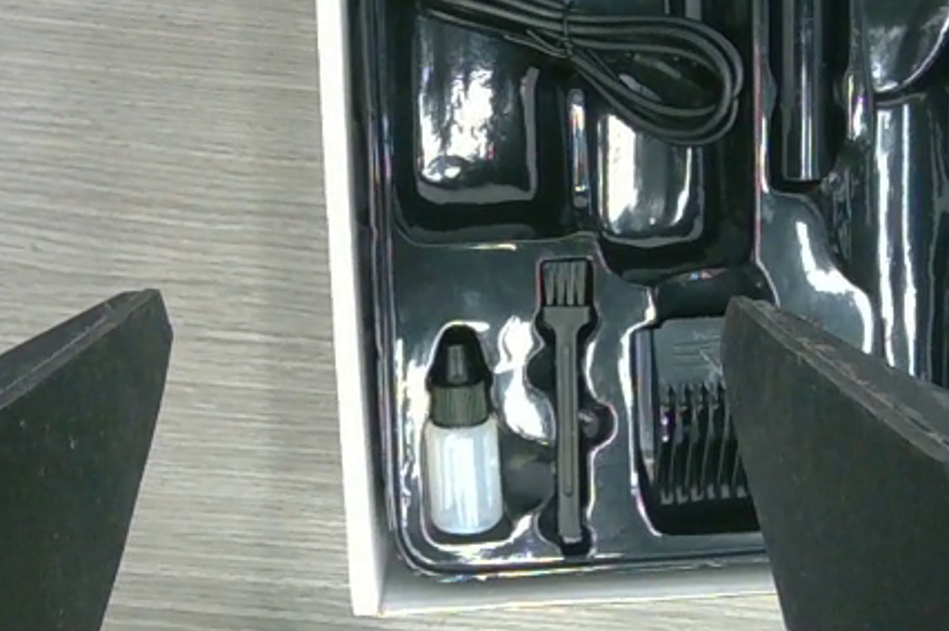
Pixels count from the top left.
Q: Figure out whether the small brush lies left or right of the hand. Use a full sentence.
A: With the gripper as reference, the small brush sits to the right.
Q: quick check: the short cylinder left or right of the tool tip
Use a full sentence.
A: Measured against the claw, the short cylinder lies right.
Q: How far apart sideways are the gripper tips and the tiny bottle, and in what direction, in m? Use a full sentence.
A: Centering the tool tip on the tiny bottle calls for a sideways translation of 0.006 meters to the right.
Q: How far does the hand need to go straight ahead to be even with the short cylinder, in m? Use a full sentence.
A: Depth-wise, along the approach, the short cylinder lies in front of the fingers by 0.120 meters.
